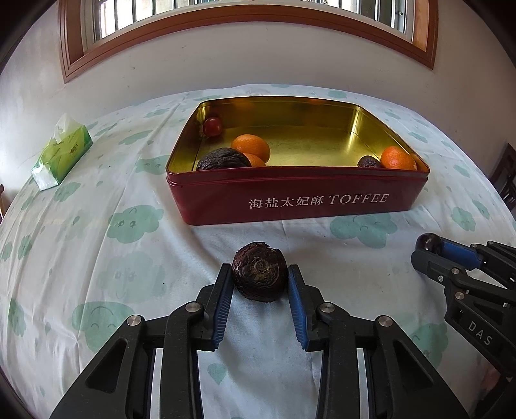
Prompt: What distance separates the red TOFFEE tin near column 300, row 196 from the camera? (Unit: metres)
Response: 0.142 metres.

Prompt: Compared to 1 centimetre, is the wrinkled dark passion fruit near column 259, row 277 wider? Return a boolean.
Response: True

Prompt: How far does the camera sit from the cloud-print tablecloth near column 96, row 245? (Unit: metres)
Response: 0.140 metres.

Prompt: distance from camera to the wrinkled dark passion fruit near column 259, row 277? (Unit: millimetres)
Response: Looks like 107 millimetres.

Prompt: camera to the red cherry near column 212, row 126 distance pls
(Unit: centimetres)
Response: Approximately 23.9 centimetres.

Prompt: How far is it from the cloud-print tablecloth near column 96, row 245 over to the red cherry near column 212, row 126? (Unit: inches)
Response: Around 7.9 inches, point to point.

